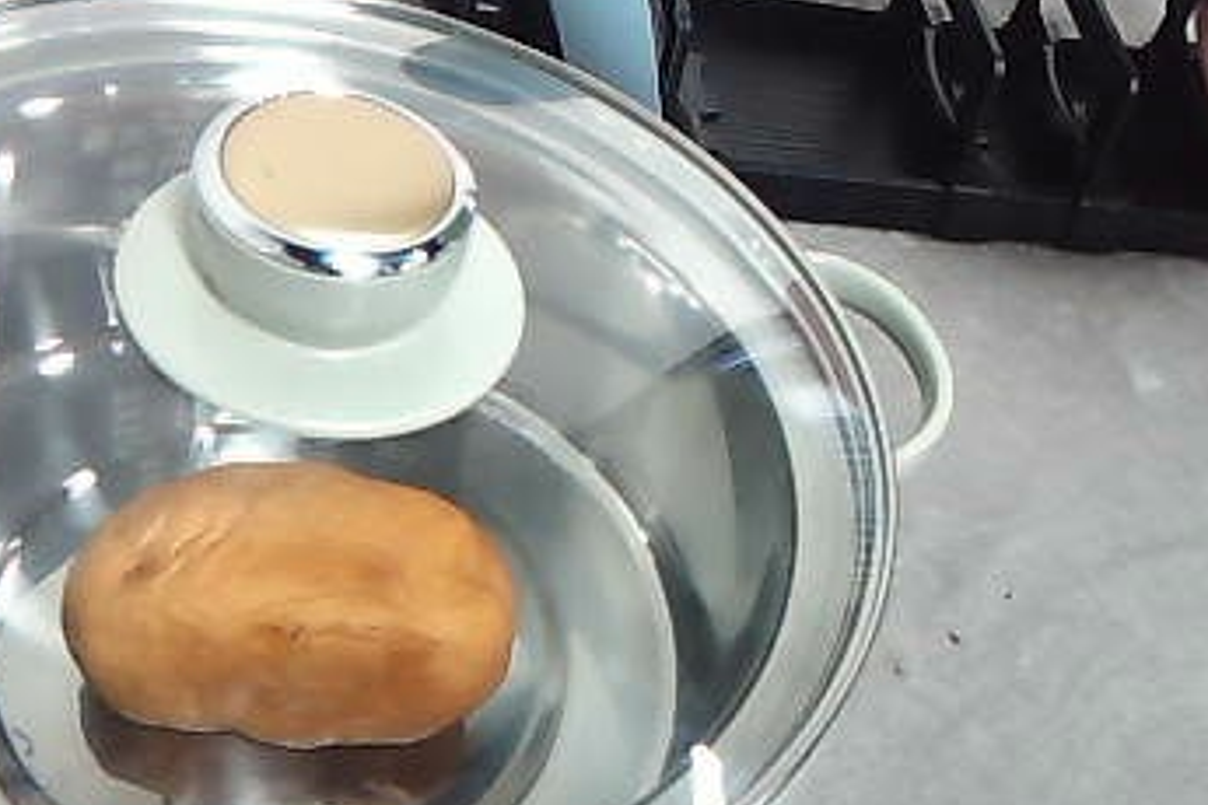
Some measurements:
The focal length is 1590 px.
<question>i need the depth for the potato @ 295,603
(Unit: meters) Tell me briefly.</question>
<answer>Relative to the camera, the potato @ 295,603 sits at a depth of 0.329 meters.</answer>
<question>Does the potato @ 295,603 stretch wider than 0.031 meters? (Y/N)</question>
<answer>Y</answer>
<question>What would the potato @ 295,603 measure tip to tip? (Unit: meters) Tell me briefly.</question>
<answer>The longest side of the potato @ 295,603 is approximately 0.093 meters.</answer>
